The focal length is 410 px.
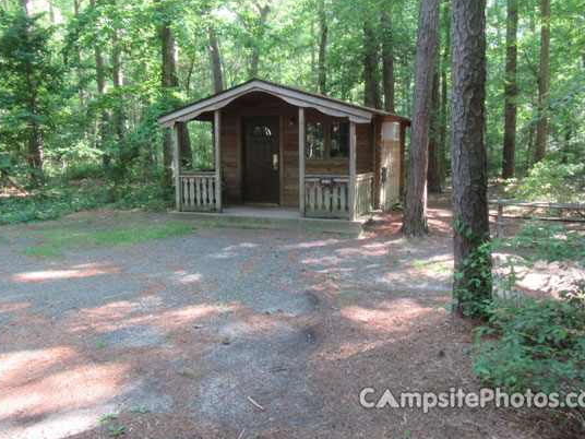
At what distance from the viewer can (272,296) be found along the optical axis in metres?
5.31

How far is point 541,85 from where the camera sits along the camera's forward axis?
13.2m

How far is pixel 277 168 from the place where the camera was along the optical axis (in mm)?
11354

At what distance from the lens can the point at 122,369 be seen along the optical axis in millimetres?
3413

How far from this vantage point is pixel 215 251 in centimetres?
767

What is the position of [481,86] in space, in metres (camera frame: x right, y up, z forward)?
(1.74, 1.22, 3.74)

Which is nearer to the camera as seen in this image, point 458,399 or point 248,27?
point 458,399

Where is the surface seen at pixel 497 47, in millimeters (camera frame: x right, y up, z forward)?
(8698, 7315, 17233)

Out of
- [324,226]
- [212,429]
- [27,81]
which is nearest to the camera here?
[212,429]

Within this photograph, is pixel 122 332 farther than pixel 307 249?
No

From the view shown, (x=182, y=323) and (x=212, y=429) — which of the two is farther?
(x=182, y=323)

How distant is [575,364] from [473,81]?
2434 millimetres

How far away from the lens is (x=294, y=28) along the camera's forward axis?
17.4 meters

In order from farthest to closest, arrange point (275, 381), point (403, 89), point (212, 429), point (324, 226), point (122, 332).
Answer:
point (403, 89)
point (324, 226)
point (122, 332)
point (275, 381)
point (212, 429)

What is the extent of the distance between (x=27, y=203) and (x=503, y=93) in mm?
16510

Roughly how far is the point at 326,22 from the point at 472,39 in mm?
13662

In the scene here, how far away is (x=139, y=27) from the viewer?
12.8 metres

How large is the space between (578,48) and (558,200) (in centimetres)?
406

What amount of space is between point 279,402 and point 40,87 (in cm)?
1384

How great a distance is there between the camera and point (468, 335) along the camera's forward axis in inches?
154

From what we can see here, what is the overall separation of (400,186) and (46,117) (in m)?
11.8

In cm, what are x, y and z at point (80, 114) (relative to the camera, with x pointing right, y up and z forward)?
(-759, 377, 1443)

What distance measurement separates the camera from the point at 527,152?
55.2ft
